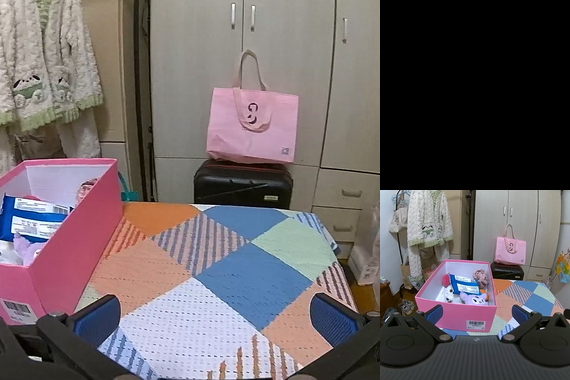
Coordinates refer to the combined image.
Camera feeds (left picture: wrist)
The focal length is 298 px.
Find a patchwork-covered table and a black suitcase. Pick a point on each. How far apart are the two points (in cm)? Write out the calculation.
Patchwork-covered table: at (219, 271), depth: about 40.6 cm
Black suitcase: at (242, 185), depth: about 100.4 cm
Offset in the image plane: about 23.0 cm
Depth offset = 100.4 - 40.6 = 59.8 cm
Total distance = sqrt(offset in the image plane^2 + depth offset^2) = sqrt(23.0^2 + 59.8^2) = 64.1 cm
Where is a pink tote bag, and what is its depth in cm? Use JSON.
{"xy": [253, 128], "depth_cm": 99.1}
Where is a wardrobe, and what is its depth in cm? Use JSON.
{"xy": [278, 53], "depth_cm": 93.6}
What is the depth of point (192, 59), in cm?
97.5
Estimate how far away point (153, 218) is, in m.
0.52
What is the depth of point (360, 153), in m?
1.11
